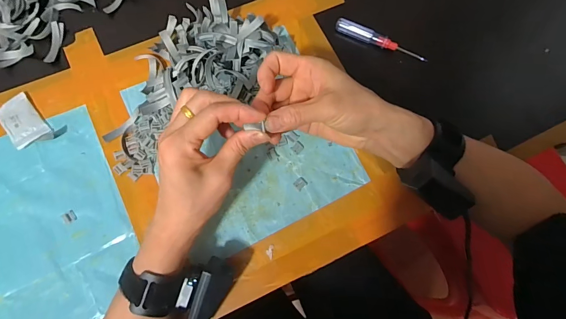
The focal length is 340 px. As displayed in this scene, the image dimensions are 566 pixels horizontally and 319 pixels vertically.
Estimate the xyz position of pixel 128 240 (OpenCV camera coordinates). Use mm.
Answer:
(-167, 87, 363)

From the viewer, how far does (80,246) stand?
1.190ft

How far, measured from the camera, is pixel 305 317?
0.596 meters

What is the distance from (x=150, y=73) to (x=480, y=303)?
0.703 meters

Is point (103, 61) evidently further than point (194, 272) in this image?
Yes

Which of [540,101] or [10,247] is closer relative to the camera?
[10,247]

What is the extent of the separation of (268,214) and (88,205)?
0.201 m

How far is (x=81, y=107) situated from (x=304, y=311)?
1.567ft

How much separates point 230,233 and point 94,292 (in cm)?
15.1

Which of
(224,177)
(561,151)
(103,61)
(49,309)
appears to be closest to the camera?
(224,177)

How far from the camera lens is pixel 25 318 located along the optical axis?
34.3cm

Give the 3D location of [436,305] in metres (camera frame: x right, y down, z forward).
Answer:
(0.355, 0.338, 0.778)

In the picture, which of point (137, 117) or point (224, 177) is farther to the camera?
point (137, 117)

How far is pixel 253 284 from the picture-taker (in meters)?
0.359

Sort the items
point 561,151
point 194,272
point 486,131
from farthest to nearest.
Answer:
1. point 561,151
2. point 486,131
3. point 194,272

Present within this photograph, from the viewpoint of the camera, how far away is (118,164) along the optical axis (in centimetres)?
38.3

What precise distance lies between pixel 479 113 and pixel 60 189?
0.571 m

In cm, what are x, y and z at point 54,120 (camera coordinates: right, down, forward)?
(-27.0, -4.7, 39.8)

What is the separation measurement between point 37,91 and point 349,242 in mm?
411

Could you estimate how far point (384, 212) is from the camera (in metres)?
0.382

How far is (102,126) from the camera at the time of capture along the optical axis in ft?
1.300

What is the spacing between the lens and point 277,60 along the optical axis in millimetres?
311

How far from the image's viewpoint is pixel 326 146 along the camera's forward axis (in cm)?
39.5
